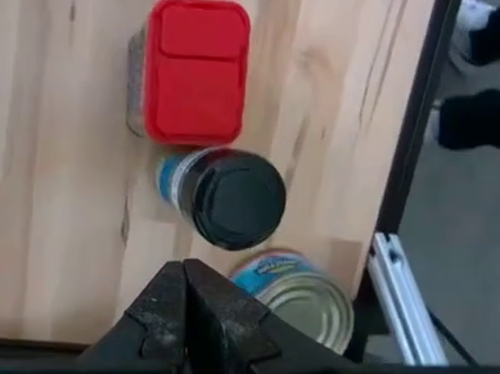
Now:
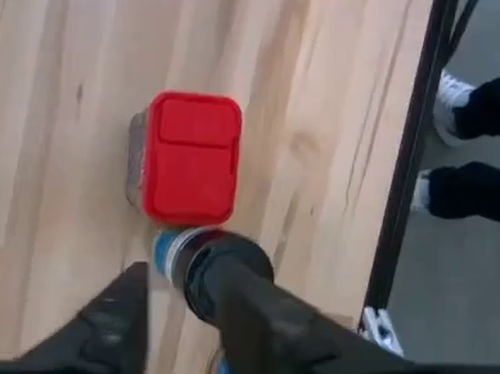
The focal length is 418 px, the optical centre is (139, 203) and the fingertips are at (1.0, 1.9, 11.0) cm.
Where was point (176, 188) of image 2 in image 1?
[181, 106]
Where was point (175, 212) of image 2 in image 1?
[180, 133]
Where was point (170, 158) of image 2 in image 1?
[173, 74]
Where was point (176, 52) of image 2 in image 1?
out of view
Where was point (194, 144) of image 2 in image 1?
[199, 57]
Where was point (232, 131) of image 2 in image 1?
[239, 41]
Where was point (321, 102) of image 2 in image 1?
[335, 13]
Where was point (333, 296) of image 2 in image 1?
[343, 221]
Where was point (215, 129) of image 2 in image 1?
[221, 38]
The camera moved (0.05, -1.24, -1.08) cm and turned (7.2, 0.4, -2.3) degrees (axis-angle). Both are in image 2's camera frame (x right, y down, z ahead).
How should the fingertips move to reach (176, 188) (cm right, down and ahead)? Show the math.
In image 1: (181, 106)
Lens distortion: small
Corrected for the turn = (181, 106) rotated by (-7.2, -0.4, 2.3) degrees = (180, 162)
Shift in y = 162 − 188 = -26 px
Pixels from centre = 162 − 203 = -41 px
Depth = (focal length × move down − pixels from centre × move ahead) ÷ shift = (418 × (-1.24) − (-41) × (-1.08)) ÷ (-26) = (-518.32 − 44.28) ÷ (-26) = -562.6 ÷ (-26) = 21.6 cm
Right of the camera = (x − centre x) × depth ÷ focal length = (176 − 139) × 21.6 ÷ 418 = 1.9 cm
Down from the camera = (y − centre y) × depth ÷ focal length = (188 − 203) × 21.6 ÷ 418 = -0.8 cm
Offset = (right, down, depth) − fingertips = (1.9, -0.8, 21.6) − (1.0, 1.9, 11.0) = (0.9, -2.7, 10.6) cm
Between the fingers? no
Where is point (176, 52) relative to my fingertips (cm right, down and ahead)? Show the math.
In image 1: out of view, so can't triangulate
Estimated depth ≈ 28.2 cm
Right of the camera ≈ 2.6 cm
Down from the camera ≈ -10.3 cm
Offset = (right, down, depth) − fingertips = (2.6, -10.3, 28.2) − (1.0, 1.9, 11.0) = (1.6, -12.2, 17.2) cm
Between the fingers? no
